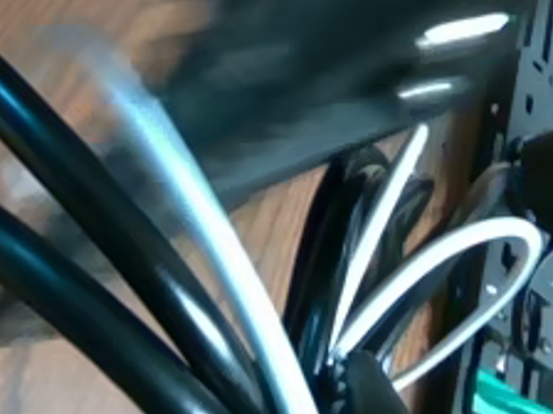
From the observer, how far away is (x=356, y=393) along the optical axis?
0.083 metres

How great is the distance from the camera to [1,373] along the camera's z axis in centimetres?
29.4

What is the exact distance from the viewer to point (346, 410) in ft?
0.264

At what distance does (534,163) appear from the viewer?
17.41 inches

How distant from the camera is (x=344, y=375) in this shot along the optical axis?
0.087 metres

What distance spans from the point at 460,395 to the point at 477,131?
0.174m

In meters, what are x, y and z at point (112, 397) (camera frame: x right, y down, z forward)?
(-0.062, 0.072, 0.317)

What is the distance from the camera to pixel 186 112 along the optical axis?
0.294ft

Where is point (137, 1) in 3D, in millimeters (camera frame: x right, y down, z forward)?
(-65, -97, 370)

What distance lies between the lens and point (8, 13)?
12.93 inches

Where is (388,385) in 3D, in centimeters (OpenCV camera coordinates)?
(1.2, 1.8, 8.5)

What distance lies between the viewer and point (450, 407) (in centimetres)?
40.0

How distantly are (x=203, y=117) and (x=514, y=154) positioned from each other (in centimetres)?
41.5

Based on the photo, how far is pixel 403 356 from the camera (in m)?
0.412
